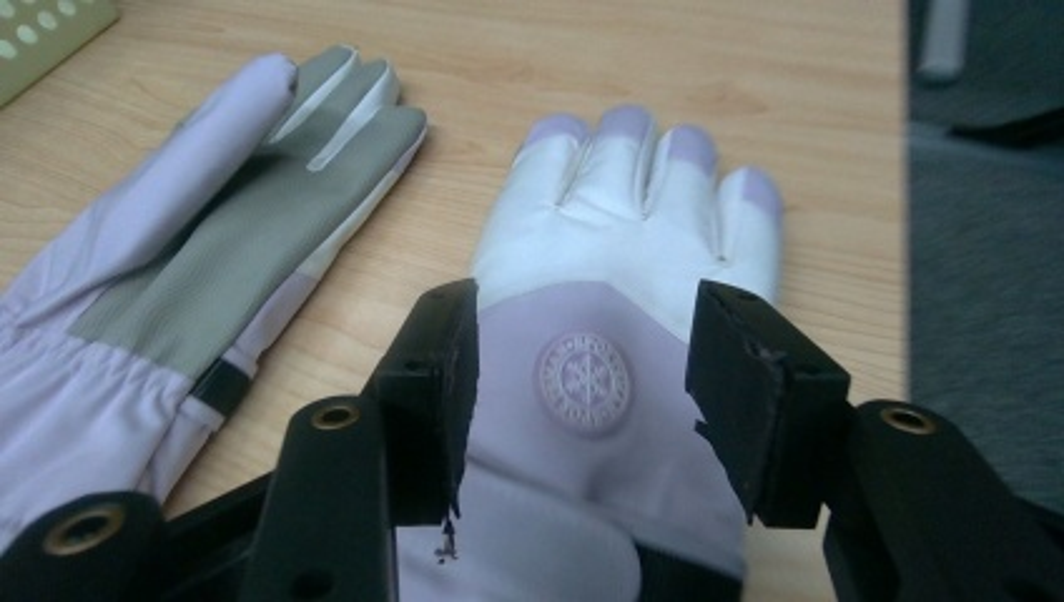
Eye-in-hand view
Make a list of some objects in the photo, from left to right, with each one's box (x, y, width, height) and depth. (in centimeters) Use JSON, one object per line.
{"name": "white and lavender glove", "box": [0, 48, 427, 504], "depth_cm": 18.4}
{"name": "white and lavender glove", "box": [399, 105, 381, 494], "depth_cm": 16.0}

